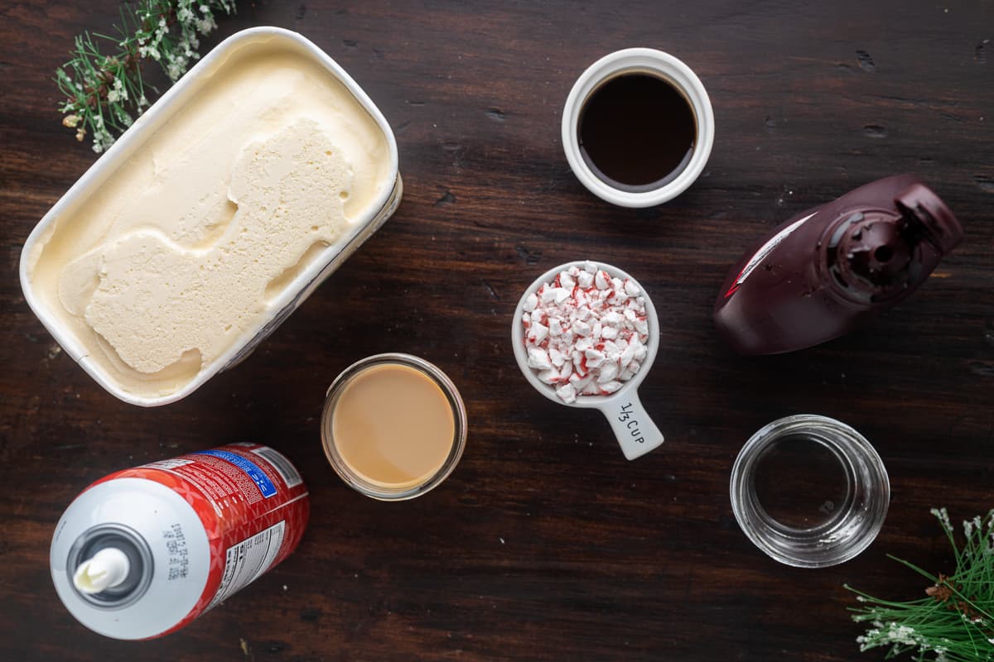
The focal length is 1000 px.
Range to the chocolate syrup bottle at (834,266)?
37.4cm
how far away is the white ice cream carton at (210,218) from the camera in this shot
42.9cm
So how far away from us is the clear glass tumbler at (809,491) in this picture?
49.4cm
